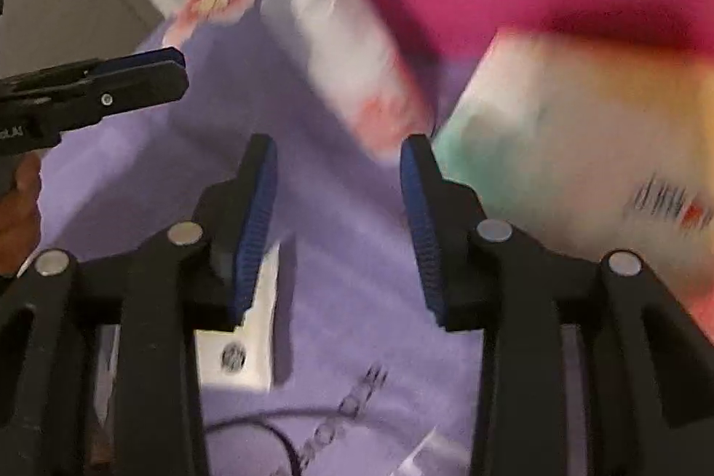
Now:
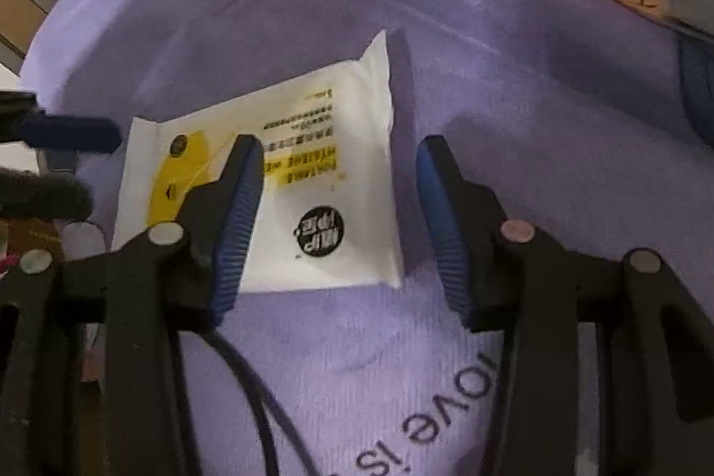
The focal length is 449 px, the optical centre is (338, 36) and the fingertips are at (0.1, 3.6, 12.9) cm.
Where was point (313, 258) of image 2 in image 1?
[229, 372]
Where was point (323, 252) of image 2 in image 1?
[234, 370]
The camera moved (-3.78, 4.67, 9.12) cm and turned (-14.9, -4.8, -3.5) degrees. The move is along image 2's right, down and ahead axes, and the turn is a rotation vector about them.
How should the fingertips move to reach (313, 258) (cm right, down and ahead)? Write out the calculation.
Match in image 1: (229, 372)
Lens distortion: too large to triangulate
Estimated depth ≈ 12.0 cm
Right of the camera ≈ -0.8 cm
Down from the camera ≈ 6.5 cm
From the fingertips = (right, down, depth) − fingertips = (-0.8, 6.5, 12.0) − (0.1, 3.6, 12.9) = (-0.9, 2.9, -0.9) cm
If I closed now, would that point be between the fingertips? no
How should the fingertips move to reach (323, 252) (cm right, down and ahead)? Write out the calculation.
Match in image 1: (234, 370)
Lens distortion: too large to triangulate
Estimated depth ≈ 11.9 cm
Right of the camera ≈ -0.4 cm
Down from the camera ≈ 6.3 cm
From the fingertips = (right, down, depth) − fingertips = (-0.4, 6.3, 11.9) − (0.1, 3.6, 12.9) = (-0.5, 2.7, -1.0) cm
If I closed now, would that point be between the fingertips? no
